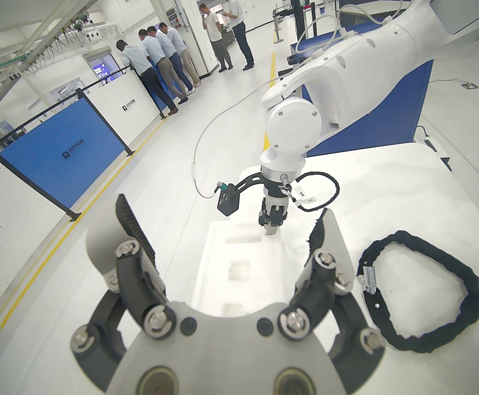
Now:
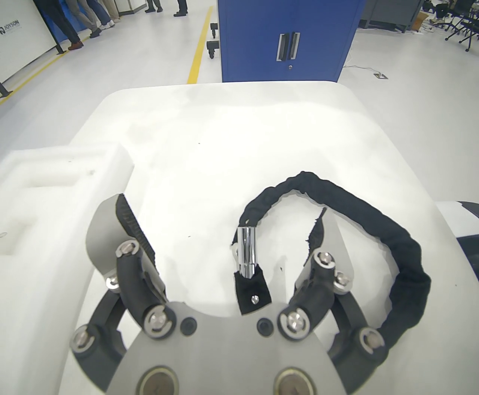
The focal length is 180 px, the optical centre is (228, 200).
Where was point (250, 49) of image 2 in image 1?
hidden
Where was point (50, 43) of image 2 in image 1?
[156, 112]
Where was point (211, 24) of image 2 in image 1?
[279, 72]
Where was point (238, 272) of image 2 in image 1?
[366, 290]
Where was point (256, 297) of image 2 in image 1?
[378, 304]
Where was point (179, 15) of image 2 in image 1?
[247, 68]
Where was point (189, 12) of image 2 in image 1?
[256, 63]
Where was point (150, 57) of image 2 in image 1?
[230, 112]
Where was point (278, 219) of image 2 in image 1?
[385, 261]
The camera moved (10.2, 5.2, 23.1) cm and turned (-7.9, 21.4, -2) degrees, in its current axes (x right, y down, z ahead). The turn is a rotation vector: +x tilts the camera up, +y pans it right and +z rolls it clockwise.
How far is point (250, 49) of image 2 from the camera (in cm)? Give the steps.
Match in image 1: hidden, so can't triangulate
Estimated depth: about 80.1 cm
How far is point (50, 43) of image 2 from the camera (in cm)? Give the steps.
Match in image 1: (156, 112)
Lens distortion: too large to triangulate
Estimated depth: about 244.1 cm
